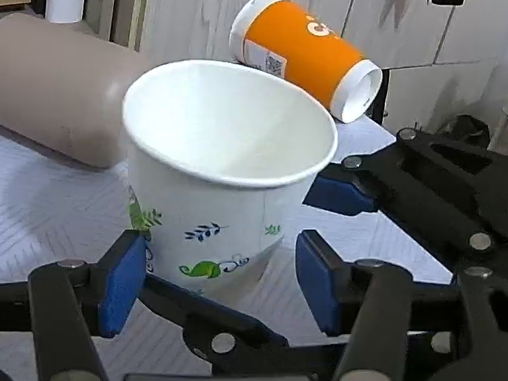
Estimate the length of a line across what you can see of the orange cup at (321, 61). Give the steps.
True size ≈ 14.9 cm
Edges: (239, 13), (376, 93)
Size in the image = √((376 − 239)² + (93 − 13)²) = 159 px
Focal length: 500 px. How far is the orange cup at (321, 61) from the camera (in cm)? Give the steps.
Distance = focal length × true size ÷ size in the image = 500 × 14.9 ÷ 159 = 46.9 cm
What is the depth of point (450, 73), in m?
1.156
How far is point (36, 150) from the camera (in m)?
0.301
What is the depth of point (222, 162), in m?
0.175
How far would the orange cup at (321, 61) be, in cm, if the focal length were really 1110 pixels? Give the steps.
Distance = focal length × true size ÷ size in the image = 1110 × 14.9 ÷ 159 = 104.0 cm
